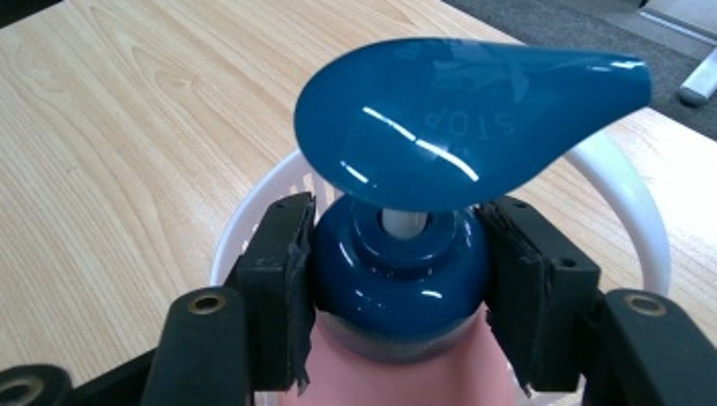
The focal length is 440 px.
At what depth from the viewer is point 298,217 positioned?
92 mm

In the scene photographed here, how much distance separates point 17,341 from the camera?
0.216 metres

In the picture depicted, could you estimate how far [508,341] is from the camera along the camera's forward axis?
85 mm

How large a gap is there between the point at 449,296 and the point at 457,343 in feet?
0.054

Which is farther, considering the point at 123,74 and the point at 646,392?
the point at 123,74

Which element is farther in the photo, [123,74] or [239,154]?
[123,74]

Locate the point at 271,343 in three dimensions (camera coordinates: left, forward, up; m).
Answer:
(0.015, 0.074, -0.024)

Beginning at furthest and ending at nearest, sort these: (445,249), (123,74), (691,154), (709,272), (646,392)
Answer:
(123,74), (691,154), (709,272), (445,249), (646,392)

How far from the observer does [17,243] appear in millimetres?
247

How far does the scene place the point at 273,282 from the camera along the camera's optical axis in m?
0.072

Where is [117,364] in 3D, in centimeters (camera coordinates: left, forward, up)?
(11.5, 20.9, -7.6)

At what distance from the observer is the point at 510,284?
8.4cm

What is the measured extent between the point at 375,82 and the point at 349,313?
1.64 inches

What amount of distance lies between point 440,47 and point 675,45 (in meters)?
1.530

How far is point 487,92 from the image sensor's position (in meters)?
0.061

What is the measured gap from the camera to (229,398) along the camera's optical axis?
0.051 metres

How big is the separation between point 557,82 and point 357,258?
4.4 cm

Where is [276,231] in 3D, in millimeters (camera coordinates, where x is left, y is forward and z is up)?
(16, 86, -5)

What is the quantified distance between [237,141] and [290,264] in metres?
0.223

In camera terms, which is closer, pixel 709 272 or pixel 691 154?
pixel 709 272

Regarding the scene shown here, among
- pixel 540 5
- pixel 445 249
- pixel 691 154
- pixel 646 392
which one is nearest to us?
pixel 646 392

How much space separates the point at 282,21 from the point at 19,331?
0.269 metres

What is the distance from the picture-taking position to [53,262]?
240mm
